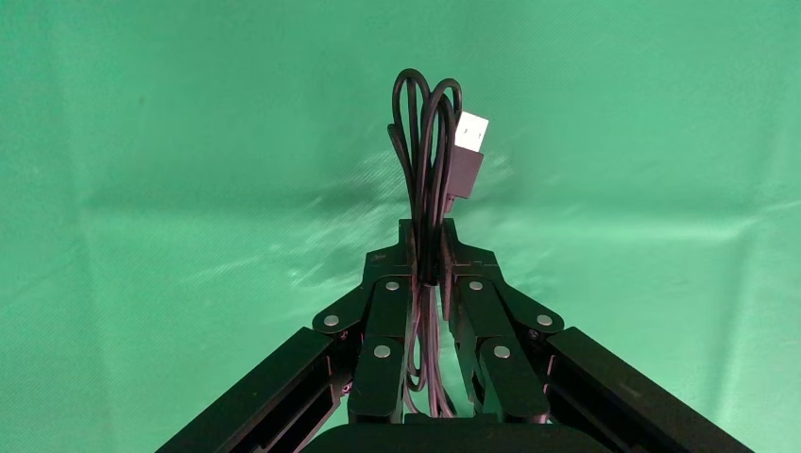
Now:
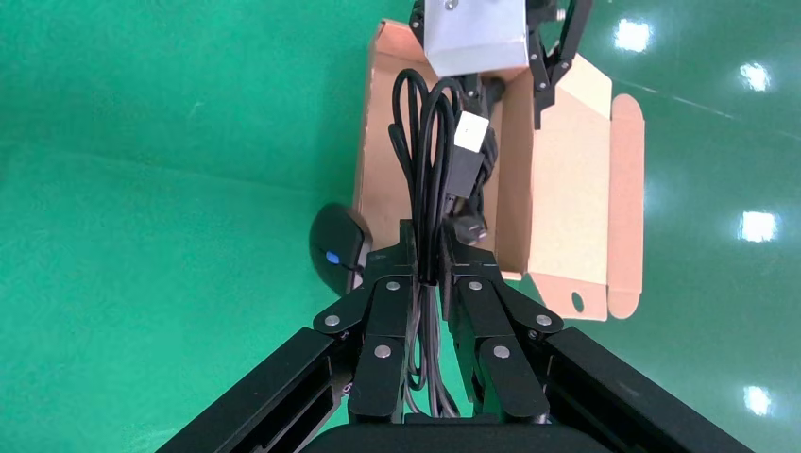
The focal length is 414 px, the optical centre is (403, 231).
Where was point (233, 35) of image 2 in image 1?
out of view
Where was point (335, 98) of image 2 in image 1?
out of view
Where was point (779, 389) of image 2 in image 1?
out of view
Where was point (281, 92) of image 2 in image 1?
out of view
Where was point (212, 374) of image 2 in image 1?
[464, 50]
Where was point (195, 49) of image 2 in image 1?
out of view
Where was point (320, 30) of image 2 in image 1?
out of view
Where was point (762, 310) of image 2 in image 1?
out of view
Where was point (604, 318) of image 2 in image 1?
out of view
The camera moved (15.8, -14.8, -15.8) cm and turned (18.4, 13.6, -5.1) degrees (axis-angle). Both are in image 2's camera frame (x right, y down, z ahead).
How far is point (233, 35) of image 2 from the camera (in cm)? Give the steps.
Match in image 1: out of view, so can't triangulate
Estimated depth ≈ 40.8 cm
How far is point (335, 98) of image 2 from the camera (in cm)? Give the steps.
Match in image 1: out of view, so can't triangulate
Estimated depth ≈ 43.7 cm
